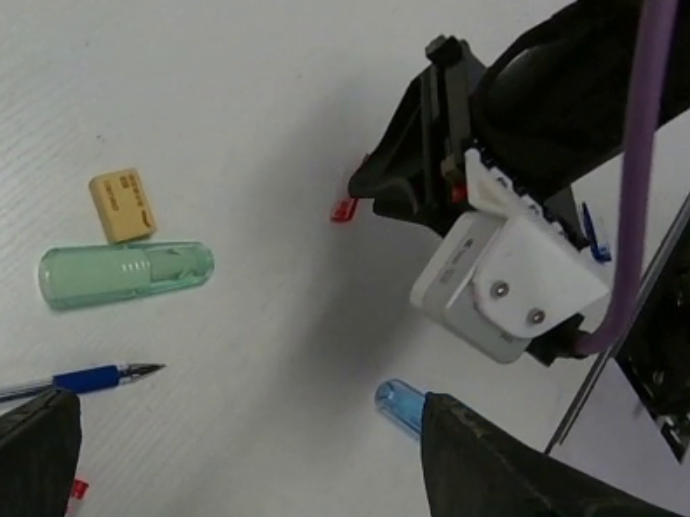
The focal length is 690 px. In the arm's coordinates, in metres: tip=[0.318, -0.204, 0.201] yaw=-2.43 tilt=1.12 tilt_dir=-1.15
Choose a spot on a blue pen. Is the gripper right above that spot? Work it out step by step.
Blue pen: at (103, 376)
Spot straight below the gripper: (51, 420)
Offset right in the image ≈ 0.021 m
Offset up in the image ≈ 0.020 m
Image right, in the arm's axes = (cos(yaw), sin(yaw)) = (cos(-2.43), sin(-2.43)) = (-0.757, -0.653)
Image up, in the arm's axes = (-sin(yaw), cos(yaw)) = (0.653, -0.757)
Move = offset right × image right + offset up × image up = 0.021 × (-0.757, -0.653) + 0.020 × (0.653, -0.757) = (-0.003, -0.029) m
New position = tip + move = (0.318, -0.204) + (-0.003, -0.029) = (0.315, -0.233) m
Length of the move = √((-0.003)² + (-0.029)²) = 0.029 m
Lined up (within 0.02 m)? 0.029 ≥ 0.02, so no
